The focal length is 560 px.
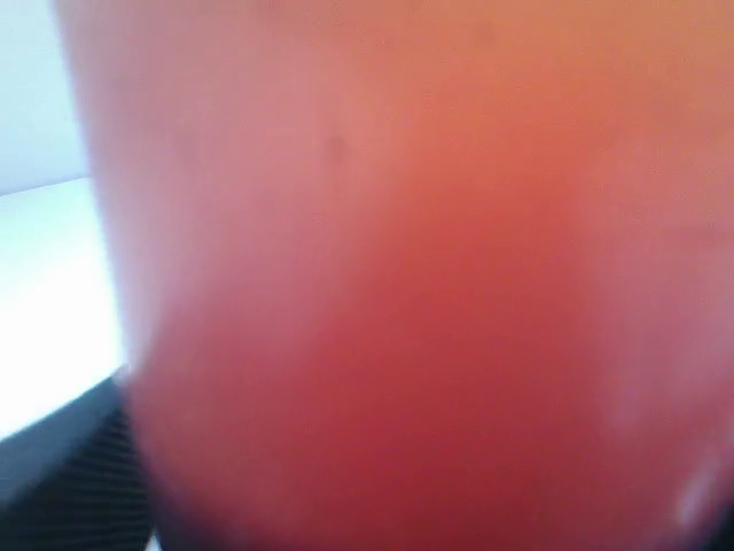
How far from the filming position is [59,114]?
0.266 metres

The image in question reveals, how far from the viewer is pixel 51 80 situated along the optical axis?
0.257 metres

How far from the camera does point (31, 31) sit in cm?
24.2

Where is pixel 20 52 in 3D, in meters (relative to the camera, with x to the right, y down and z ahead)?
(-0.147, -0.085, 0.244)

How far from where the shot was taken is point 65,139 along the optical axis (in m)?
0.274

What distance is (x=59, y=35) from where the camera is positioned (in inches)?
9.72

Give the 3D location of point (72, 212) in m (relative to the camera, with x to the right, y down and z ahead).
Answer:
(-0.137, -0.017, 0.268)

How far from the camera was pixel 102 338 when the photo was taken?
19.5 cm

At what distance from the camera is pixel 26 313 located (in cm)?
20.6

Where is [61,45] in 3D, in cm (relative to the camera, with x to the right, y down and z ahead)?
(-13.3, -8.9, 24.9)

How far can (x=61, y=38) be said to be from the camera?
24.9 cm

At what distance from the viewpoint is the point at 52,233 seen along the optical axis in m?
0.254
